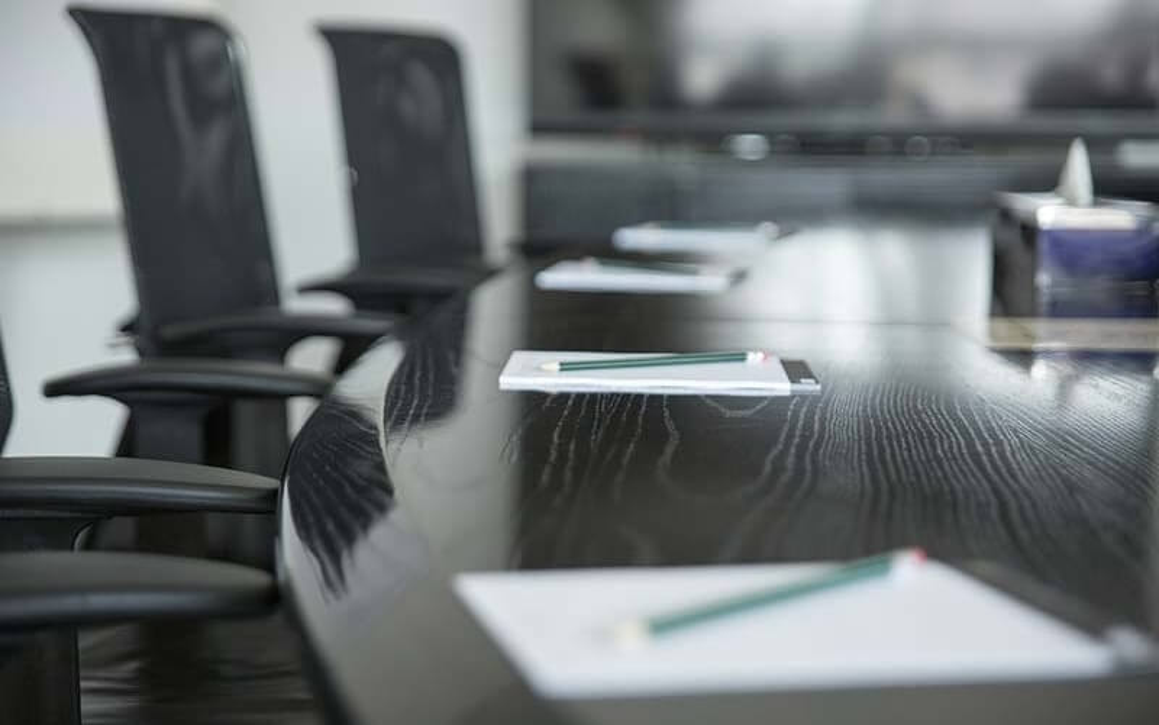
Compare the depth of the notepad on table @ (772, 637) and the black office chair @ (199, 212); which is closer to the camera?
The notepad on table.
Give the depth of the green pencil @ (759, 598) relative to the camera.
123 cm.
Say which is more distant from the camera: the point at (326, 614) or the chair armrest @ (191, 379).
The chair armrest @ (191, 379).
In this photo, does the point at (138, 485) lie less than 200 cm from the point the shot was taken from? (yes/no)
Yes.
